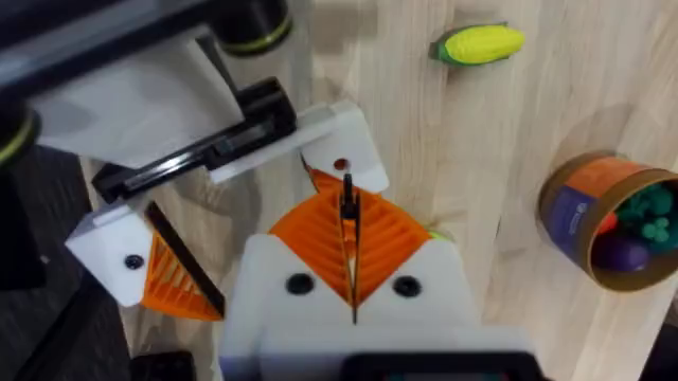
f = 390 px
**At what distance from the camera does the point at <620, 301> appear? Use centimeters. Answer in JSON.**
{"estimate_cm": 57.2}

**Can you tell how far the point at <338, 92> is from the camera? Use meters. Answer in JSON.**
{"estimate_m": 0.382}

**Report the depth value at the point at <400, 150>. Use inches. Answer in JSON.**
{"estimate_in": 16.4}

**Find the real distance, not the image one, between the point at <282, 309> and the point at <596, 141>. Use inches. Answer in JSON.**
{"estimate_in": 18.4}

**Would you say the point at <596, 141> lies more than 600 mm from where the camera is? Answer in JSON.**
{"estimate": false}

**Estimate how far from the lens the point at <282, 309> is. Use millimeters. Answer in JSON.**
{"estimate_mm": 126}

